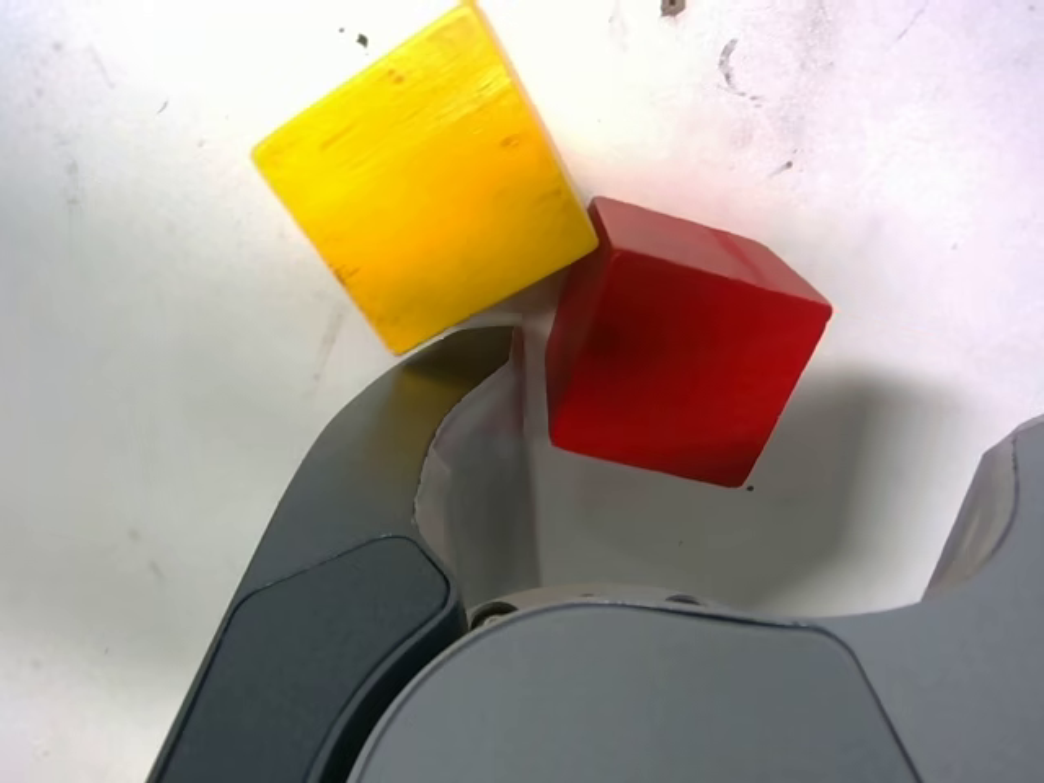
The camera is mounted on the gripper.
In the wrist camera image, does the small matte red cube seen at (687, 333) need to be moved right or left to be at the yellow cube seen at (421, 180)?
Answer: Left.
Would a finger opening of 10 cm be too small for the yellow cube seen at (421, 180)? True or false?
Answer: False.
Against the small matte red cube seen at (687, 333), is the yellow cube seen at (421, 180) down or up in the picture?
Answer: Up.
